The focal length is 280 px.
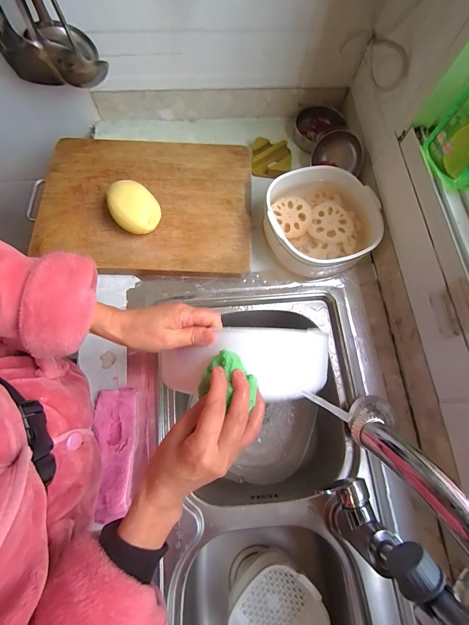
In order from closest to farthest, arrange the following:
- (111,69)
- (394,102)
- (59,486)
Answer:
(59,486) < (394,102) < (111,69)

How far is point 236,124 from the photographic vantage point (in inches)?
26.38

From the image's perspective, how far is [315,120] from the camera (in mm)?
641

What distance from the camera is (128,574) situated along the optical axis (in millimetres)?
245

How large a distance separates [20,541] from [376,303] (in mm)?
584

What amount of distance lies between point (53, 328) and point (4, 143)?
2.304 ft

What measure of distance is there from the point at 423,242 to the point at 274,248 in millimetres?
237

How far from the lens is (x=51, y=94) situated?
23.97 inches

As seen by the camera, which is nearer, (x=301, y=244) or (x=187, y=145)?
(x=301, y=244)

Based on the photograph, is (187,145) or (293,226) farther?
(187,145)

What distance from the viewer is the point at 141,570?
25.2 centimetres

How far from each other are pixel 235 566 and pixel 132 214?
0.688 m

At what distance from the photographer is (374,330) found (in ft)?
1.762

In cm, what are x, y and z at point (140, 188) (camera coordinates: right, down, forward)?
(-17.1, -22.5, 51.4)

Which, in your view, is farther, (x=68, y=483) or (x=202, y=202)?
(x=202, y=202)

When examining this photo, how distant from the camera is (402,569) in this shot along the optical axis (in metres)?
0.264

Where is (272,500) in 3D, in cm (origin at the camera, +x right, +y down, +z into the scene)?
(6.3, 31.7, 47.8)

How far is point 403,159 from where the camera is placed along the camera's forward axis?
18.53 inches

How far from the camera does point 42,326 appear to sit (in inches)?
11.29

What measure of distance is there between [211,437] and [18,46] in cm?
68.4

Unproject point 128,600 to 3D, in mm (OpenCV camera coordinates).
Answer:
(-89, 240, 236)

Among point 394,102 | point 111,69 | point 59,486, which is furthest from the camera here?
point 111,69

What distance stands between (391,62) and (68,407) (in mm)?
696
